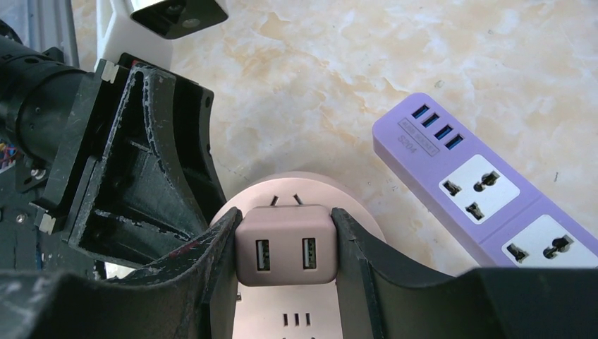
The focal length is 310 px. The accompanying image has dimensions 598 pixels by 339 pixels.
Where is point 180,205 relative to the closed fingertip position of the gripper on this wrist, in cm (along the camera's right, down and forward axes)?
(-5.7, -0.3, 0.7)

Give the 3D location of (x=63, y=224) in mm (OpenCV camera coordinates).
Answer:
(-118, 27, 151)

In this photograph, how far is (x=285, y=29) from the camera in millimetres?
313

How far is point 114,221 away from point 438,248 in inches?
7.89

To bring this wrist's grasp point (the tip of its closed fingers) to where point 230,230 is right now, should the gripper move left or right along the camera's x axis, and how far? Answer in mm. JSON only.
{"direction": "left", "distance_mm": 22}

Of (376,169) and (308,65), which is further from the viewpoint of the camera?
(308,65)

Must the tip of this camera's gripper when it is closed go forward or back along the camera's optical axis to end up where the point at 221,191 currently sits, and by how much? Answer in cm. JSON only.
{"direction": "forward", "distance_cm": 5.0}

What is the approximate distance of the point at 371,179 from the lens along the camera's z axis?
0.238m

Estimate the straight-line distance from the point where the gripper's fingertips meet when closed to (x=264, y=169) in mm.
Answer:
123

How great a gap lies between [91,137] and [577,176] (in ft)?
0.960

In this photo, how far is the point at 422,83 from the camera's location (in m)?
0.252

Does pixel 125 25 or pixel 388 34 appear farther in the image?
pixel 388 34

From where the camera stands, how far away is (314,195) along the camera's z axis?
160mm

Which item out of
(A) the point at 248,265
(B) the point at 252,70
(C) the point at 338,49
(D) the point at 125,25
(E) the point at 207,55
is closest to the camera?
(A) the point at 248,265

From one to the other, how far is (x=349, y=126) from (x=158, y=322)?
22.4cm

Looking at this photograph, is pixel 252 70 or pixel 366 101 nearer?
pixel 366 101

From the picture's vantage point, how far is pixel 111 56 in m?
0.147

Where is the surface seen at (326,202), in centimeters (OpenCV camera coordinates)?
(1.4, 1.6, 15.9)

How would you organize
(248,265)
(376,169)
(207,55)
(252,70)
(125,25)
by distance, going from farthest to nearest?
(207,55)
(252,70)
(376,169)
(125,25)
(248,265)

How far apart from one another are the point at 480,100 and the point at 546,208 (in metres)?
0.097

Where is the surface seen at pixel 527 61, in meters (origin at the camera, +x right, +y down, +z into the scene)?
(0.177, -0.085, 0.233)

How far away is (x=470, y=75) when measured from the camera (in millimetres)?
242

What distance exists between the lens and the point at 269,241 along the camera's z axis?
0.116 m

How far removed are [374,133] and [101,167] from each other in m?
0.166

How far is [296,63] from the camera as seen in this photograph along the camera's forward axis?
0.294 metres

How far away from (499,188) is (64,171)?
9.40 inches

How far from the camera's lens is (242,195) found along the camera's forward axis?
0.536 feet
